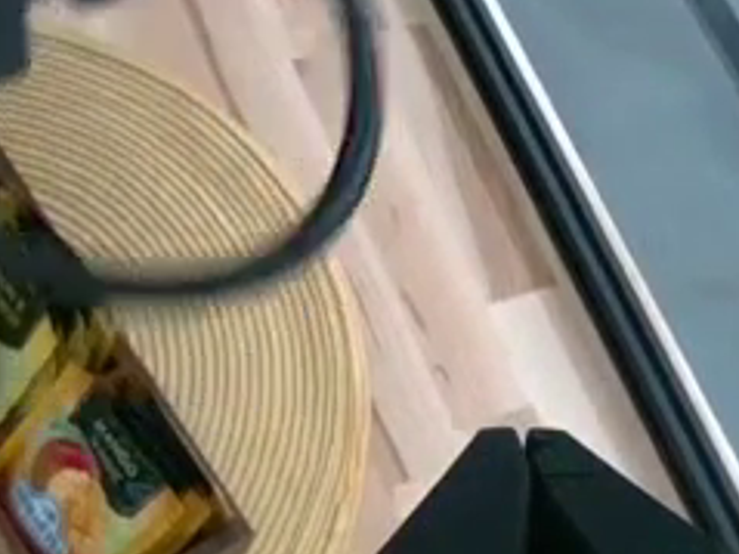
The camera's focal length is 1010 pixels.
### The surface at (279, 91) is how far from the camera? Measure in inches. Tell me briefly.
21.1 inches, roughly.

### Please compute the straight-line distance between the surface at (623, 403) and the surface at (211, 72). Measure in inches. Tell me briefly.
roughly 10.7 inches

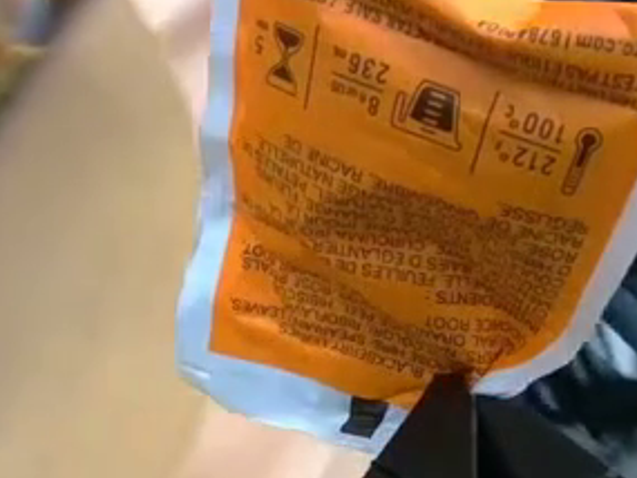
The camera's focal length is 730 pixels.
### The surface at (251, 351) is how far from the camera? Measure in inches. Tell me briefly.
4.3 inches, roughly.

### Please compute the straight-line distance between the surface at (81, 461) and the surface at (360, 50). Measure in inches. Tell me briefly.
roughly 11.7 inches

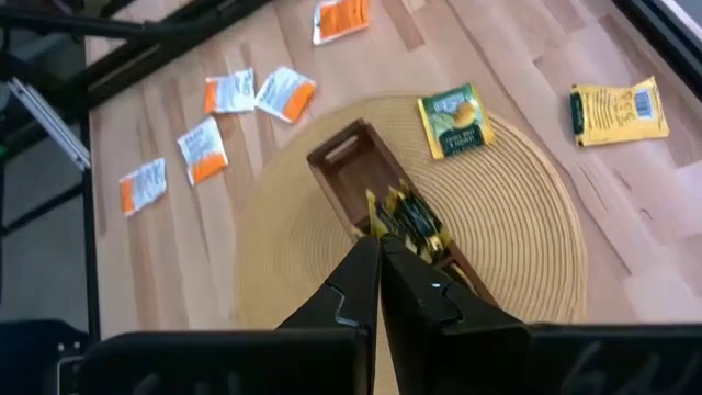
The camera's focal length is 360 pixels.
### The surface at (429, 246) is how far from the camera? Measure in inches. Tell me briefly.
11.4 inches, roughly.

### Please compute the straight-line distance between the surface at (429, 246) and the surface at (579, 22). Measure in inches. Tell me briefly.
roughly 11.9 inches

